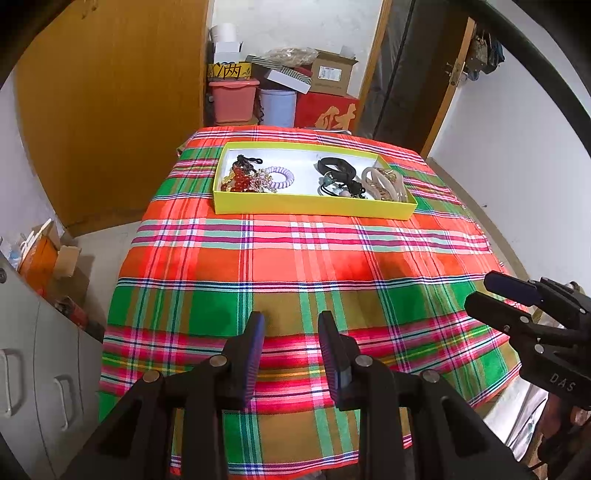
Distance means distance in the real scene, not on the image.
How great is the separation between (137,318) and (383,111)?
213.4 centimetres

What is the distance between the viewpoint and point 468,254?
0.294 m

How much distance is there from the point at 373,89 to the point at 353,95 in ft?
1.521

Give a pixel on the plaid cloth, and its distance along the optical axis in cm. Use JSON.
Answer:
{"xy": [296, 266], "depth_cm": 23.4}

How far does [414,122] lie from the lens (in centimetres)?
166.1

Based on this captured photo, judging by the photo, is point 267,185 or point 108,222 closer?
point 267,185

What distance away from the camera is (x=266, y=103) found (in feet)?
2.986

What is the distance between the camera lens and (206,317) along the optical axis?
18.5 centimetres

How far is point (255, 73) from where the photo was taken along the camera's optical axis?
2.571 feet

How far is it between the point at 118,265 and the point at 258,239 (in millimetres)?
842

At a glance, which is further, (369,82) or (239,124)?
(369,82)

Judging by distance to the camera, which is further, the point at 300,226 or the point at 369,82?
the point at 369,82

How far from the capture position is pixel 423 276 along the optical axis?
24.8 cm

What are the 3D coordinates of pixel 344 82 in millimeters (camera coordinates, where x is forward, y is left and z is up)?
(969, -288, 985)

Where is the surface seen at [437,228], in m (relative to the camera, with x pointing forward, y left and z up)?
(0.319, -0.239, 0.049)

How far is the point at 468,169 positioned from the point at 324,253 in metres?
1.994

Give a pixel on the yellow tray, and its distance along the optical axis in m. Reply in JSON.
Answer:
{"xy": [314, 209], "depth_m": 0.278}

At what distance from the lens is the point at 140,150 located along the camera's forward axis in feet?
2.061

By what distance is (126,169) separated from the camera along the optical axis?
2.148ft
